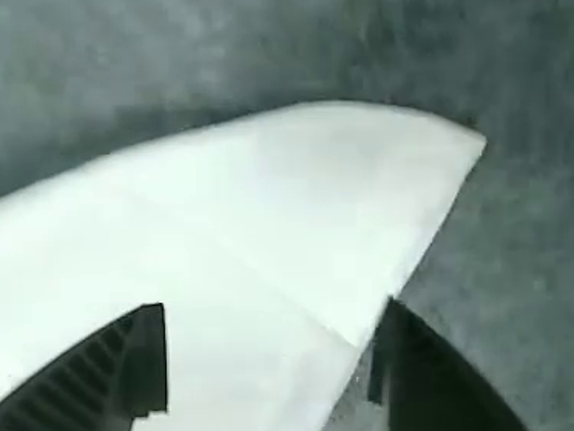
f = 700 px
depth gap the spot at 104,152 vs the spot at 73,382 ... 11.2 centimetres
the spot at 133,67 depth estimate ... 21.6 centimetres
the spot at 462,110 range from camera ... 20.7 centimetres
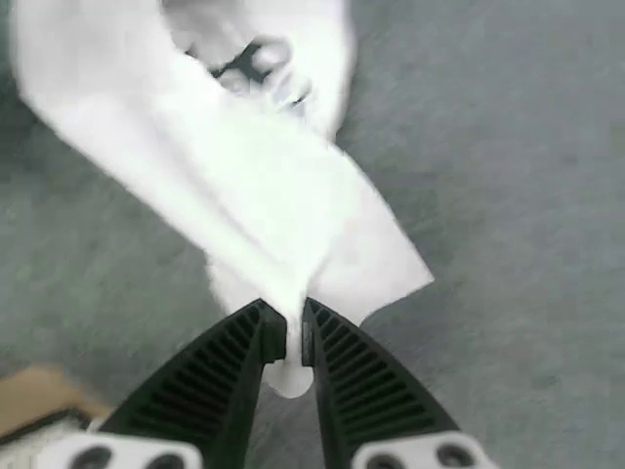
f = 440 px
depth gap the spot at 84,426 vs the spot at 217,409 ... 15.2 centimetres
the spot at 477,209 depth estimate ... 32.6 centimetres
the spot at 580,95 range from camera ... 35.7 centimetres
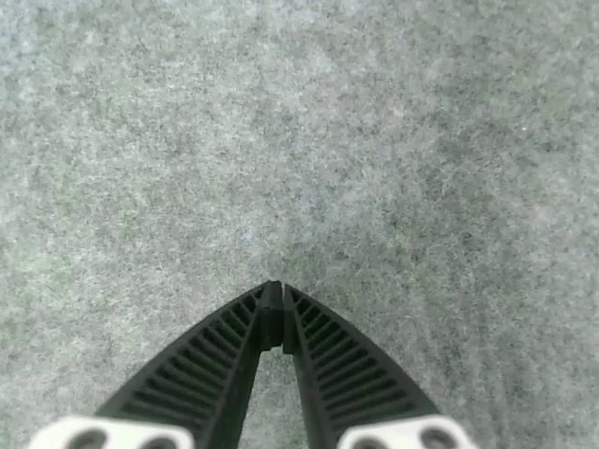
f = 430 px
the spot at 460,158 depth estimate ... 13.3 centimetres
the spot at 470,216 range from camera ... 13.1 centimetres
